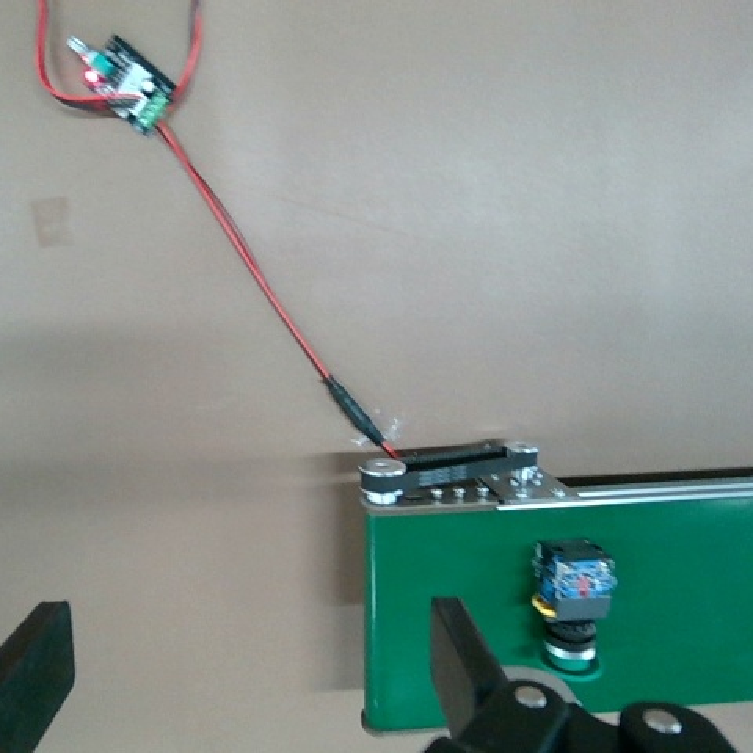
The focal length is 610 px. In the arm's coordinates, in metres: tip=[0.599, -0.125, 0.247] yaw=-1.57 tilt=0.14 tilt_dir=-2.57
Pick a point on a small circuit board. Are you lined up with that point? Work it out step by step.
Small circuit board: at (120, 74)
Where the gripper would land: (250, 401)
Error right in the image ≈ -0.070 m
Error up in the image ≈ 0.204 m
Image right, in the arm's axes = (cos(yaw), sin(yaw)) = (cos(-1.57), sin(-1.57)) = (0.001, -1.000)
Image up, in the arm's axes = (-sin(yaw), cos(yaw)) = (1.000, 0.001)
Move = error right * image right + error up * image up = -0.070 * (0.001, -1.000) + 0.204 * (1.000, 0.001) = (0.204, 0.070) m
New position = tip + move = (0.599, -0.125) + (0.204, 0.070) = (0.803, -0.055) m
Length of the move = sqrt(0.204^2 + 0.070^2) = 0.216 m
Lined up (within 0.02 m)? 0.216 >= 0.02, so no
